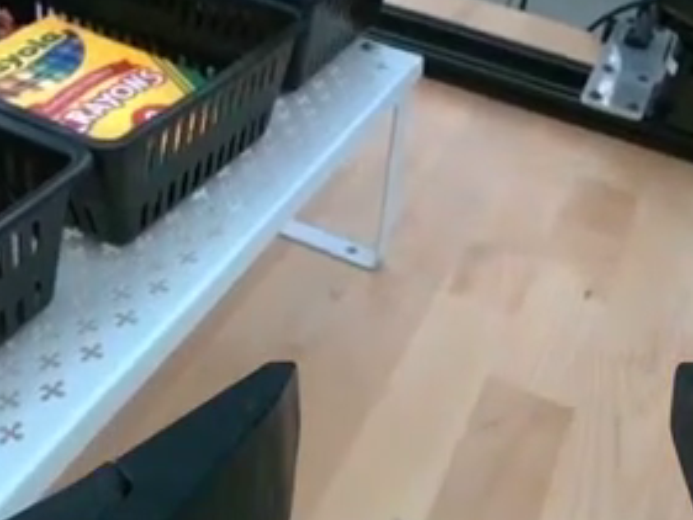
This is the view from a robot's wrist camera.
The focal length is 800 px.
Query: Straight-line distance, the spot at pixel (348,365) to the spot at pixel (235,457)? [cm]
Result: It's about 34 cm.
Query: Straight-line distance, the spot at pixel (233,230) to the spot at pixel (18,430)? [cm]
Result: It's about 10 cm.
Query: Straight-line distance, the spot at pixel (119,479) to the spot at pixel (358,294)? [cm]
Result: It's about 39 cm.
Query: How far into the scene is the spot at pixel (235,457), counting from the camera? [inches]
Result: 3 in, roughly.
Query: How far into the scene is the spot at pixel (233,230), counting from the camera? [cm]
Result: It's roughly 28 cm from the lens.
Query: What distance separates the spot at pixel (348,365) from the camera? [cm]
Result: The camera is 42 cm from the spot at pixel (348,365).
